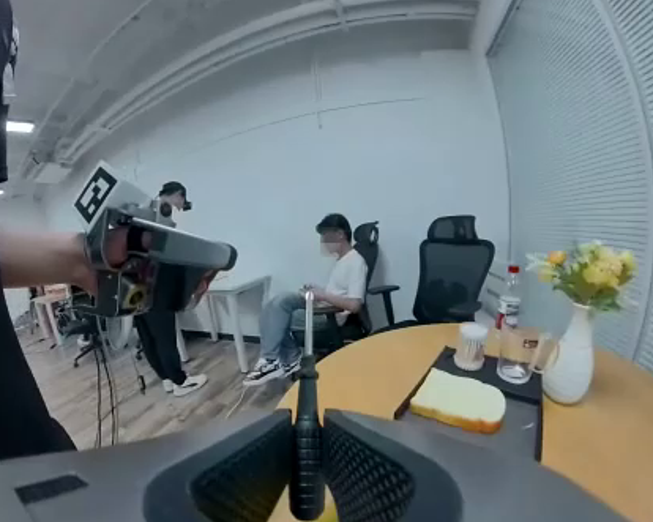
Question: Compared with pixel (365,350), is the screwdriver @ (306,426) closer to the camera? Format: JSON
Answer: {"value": true}

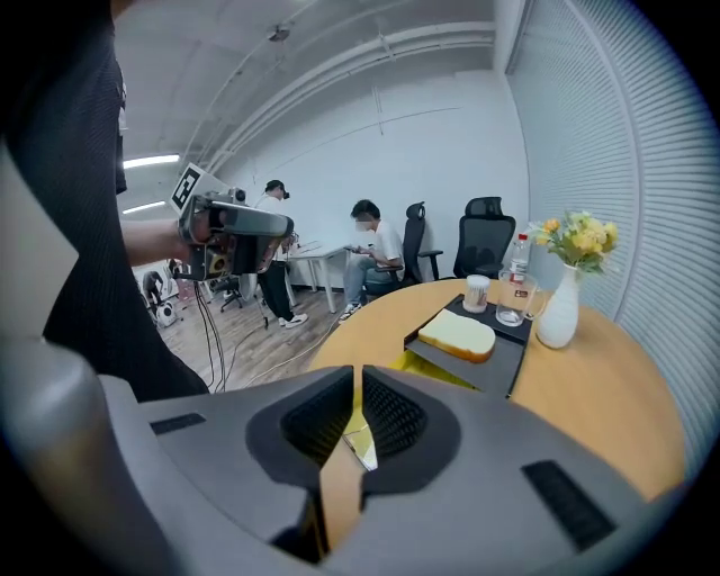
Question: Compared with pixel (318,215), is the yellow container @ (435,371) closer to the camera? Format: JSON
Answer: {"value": true}

